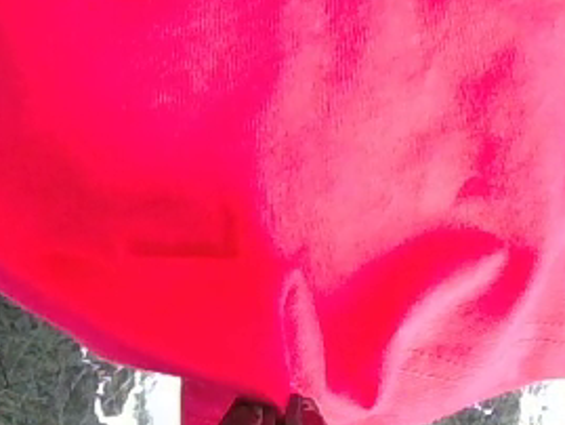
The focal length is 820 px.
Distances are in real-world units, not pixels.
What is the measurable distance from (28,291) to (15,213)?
0.01 m

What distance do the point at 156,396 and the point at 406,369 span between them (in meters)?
0.06

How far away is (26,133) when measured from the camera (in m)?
0.14

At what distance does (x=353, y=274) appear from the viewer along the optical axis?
0.611ft

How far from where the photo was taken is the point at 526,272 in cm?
20.0

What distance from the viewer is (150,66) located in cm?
14.6

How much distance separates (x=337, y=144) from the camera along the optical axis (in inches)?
6.83

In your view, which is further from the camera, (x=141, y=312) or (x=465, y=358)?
(x=465, y=358)

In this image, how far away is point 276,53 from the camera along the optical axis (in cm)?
15.8

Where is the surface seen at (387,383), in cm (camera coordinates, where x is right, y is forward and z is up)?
(2.5, 18.8, -4.0)

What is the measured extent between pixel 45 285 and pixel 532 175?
0.370ft

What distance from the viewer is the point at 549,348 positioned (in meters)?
0.22

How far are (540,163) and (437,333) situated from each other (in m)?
0.05

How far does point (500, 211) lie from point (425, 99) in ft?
0.12

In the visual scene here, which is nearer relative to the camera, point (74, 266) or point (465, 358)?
point (74, 266)

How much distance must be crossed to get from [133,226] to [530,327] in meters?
0.11

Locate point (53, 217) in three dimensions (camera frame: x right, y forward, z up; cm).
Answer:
(-4.2, 15.0, -0.1)

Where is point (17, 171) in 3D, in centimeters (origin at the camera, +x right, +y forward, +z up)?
(-4.7, 14.6, 0.7)

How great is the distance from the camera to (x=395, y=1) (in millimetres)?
166

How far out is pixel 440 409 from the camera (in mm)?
203

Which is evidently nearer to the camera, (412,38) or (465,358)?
(412,38)

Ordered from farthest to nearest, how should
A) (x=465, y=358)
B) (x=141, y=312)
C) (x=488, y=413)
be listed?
(x=488, y=413) → (x=465, y=358) → (x=141, y=312)

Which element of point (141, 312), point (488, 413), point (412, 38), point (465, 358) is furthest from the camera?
point (488, 413)
